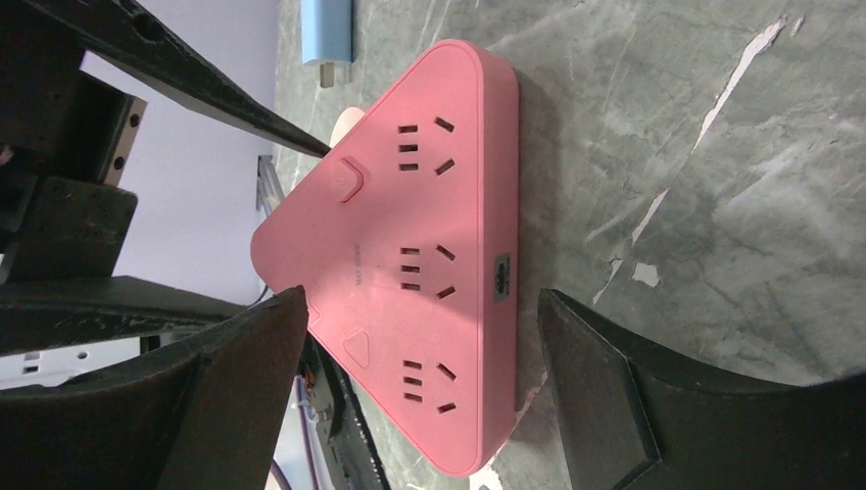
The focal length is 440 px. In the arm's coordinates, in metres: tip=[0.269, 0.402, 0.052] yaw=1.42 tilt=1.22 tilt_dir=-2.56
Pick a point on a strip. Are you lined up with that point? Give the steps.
Strip: pixel (409, 255)
Where the gripper would land if it went straight down: (435, 297)
Gap right in the picture ~ -0.009 m
Gap up in the picture ~ 0.014 m
Picture right, in the arm's axes = (cos(yaw), sin(yaw)) = (cos(1.42), sin(1.42)) = (0.150, 0.989)
Picture up, in the arm's axes = (-sin(yaw), cos(yaw)) = (-0.989, 0.150)
Move = gap right * picture right + gap up * picture up = -0.009 * (0.150, 0.989) + 0.014 * (-0.989, 0.150) = (-0.015, -0.007) m
New position = tip + move = (0.269, 0.402) + (-0.015, -0.007) = (0.254, 0.395) m
Distance to move = sqrt((-0.015)**2 + (-0.007)**2) = 0.017 m
Lined up (within 0.02 m)? 0.017 < 0.02, so yes
